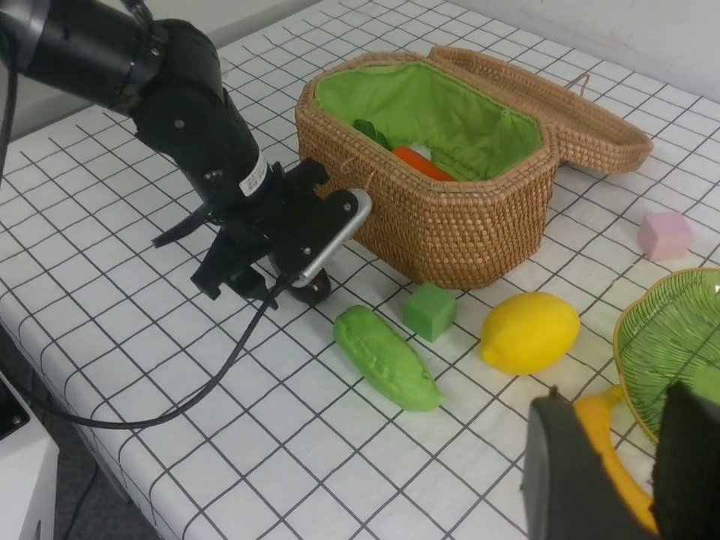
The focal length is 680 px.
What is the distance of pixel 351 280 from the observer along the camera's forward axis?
696 mm

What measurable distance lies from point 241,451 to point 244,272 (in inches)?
5.87

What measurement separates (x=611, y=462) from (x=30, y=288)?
589mm

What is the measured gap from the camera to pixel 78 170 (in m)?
0.87

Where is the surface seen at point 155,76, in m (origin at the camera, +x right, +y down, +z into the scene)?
(-0.126, -0.119, 0.423)

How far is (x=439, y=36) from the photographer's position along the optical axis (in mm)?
1067

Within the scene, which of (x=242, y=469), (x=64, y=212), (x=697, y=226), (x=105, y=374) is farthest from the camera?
(x=64, y=212)

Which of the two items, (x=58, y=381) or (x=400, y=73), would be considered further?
(x=400, y=73)

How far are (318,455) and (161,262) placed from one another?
30.3cm

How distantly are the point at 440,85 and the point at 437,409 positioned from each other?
358 mm

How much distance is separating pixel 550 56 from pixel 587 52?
0.178 ft

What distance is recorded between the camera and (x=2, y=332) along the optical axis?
0.75m

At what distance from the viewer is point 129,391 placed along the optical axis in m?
0.61

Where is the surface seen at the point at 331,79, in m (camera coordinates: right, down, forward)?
(-0.031, -0.202, 0.726)

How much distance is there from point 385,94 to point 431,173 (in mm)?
116

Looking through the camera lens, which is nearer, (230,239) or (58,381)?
(230,239)

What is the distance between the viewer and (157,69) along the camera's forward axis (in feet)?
1.39

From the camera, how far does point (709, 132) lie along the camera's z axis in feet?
2.72

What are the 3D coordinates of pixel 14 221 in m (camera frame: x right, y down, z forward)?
(-0.408, -0.057, 0.804)

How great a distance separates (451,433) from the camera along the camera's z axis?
56.2cm

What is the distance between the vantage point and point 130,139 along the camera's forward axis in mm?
916

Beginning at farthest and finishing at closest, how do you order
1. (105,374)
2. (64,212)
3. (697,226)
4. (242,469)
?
(64,212) > (697,226) > (105,374) > (242,469)

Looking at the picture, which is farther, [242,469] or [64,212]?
[64,212]
